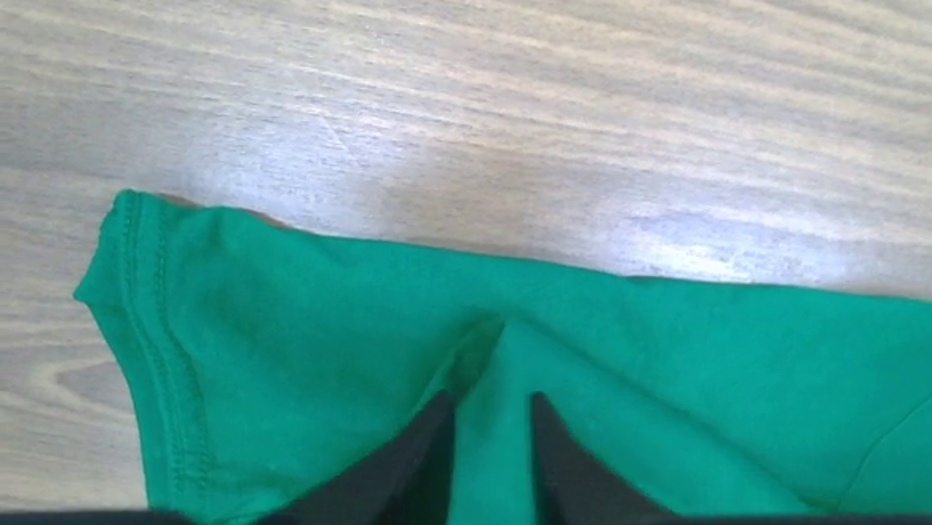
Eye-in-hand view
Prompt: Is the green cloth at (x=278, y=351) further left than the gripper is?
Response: Yes.

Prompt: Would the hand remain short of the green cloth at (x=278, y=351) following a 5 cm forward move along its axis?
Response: No.

